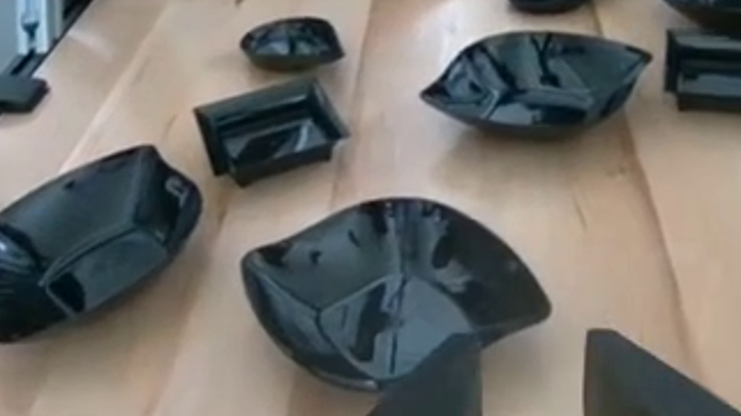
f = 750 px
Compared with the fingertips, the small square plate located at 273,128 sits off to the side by 4.0 inches left.
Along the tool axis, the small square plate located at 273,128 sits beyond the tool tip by 10.1 inches.
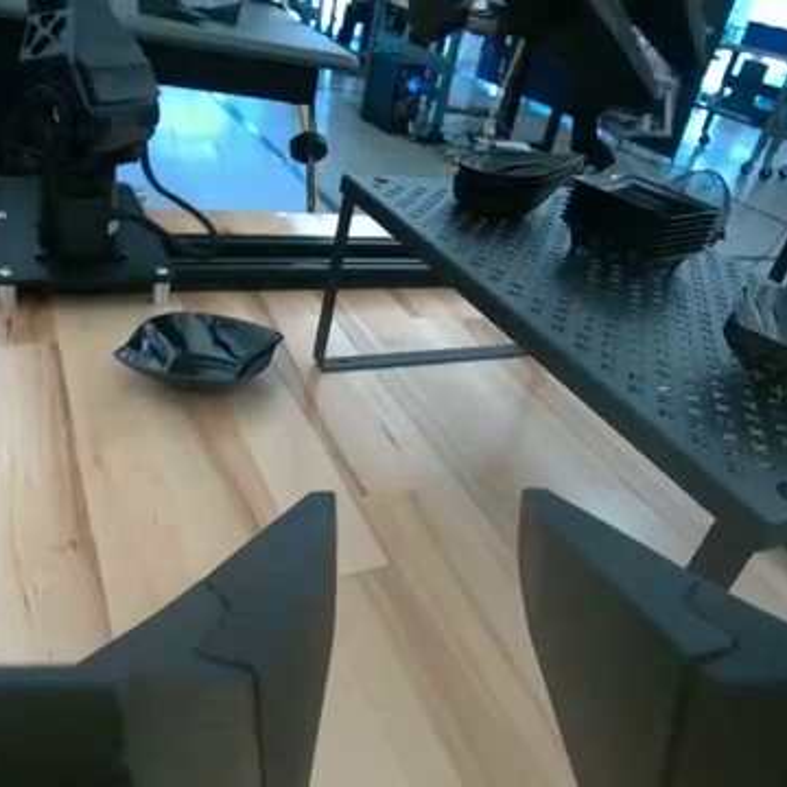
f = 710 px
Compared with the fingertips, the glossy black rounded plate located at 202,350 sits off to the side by 4.5 inches left.
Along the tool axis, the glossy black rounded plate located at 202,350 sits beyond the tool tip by 13.0 inches.
